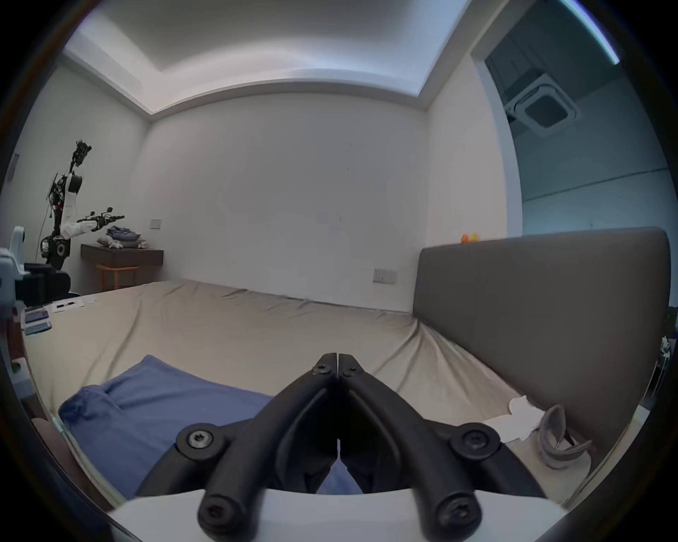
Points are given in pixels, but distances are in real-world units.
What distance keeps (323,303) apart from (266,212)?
0.82 metres

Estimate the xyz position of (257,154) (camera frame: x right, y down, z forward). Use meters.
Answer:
(-0.678, -0.979, 1.412)

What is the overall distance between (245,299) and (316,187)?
0.96 metres

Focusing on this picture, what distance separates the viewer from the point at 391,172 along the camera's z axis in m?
1.43

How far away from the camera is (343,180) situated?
1.43m

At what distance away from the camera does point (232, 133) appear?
139.7cm

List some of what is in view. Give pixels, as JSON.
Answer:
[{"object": "shirt", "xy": [166, 403]}, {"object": "grey strap", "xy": [558, 437]}]

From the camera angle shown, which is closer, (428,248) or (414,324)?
(414,324)

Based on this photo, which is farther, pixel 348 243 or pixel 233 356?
pixel 348 243

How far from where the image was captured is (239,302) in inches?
44.94

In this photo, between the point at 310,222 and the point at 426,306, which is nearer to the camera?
the point at 426,306

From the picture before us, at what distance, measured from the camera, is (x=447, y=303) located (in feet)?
3.20

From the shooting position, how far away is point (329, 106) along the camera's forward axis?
1.39 metres

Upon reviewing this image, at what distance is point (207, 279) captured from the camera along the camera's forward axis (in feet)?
4.82

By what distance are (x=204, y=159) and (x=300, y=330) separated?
1.77 metres

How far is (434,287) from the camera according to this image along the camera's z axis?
3.770ft

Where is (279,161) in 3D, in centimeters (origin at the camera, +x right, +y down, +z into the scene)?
(-48.2, -89.1, 141.7)

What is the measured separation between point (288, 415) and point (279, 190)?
1.59 metres
